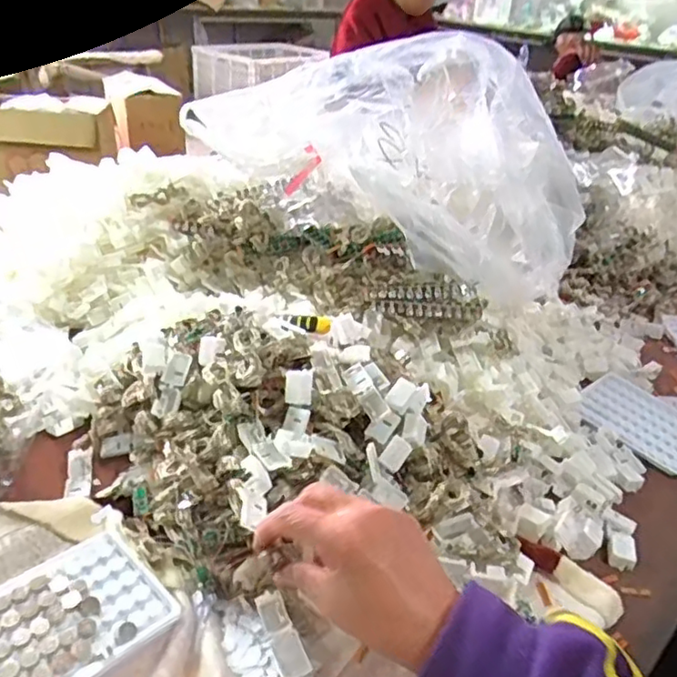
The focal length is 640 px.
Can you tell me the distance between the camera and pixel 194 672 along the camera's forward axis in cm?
38.9

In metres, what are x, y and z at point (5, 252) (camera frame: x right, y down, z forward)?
(-0.423, -0.109, 0.805)

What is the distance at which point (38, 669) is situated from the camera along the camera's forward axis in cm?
37.1

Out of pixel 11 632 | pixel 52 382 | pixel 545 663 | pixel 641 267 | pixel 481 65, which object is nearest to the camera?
pixel 545 663

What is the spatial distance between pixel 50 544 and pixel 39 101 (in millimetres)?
2424

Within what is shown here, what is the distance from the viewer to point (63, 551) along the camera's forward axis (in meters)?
0.459

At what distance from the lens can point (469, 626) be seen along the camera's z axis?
33.0 cm

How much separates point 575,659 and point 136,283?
587 mm

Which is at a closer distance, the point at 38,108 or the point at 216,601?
the point at 216,601

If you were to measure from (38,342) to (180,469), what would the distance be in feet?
1.100

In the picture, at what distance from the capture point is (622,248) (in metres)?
1.002

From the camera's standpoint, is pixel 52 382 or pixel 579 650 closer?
pixel 579 650

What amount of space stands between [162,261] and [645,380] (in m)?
0.580

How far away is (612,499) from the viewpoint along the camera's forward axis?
551 mm

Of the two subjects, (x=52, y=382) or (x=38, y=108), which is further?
(x=38, y=108)

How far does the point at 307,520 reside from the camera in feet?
1.207

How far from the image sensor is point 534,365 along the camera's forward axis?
0.696m

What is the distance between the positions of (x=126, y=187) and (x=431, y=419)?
0.534m

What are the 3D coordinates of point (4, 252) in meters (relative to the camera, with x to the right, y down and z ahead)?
(-0.424, -0.109, 0.805)

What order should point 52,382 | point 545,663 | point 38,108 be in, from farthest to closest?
point 38,108 > point 52,382 > point 545,663

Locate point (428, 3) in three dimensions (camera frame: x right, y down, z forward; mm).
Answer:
(290, -1086, 2056)

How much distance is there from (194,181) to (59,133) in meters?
1.907

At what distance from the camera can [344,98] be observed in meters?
0.754
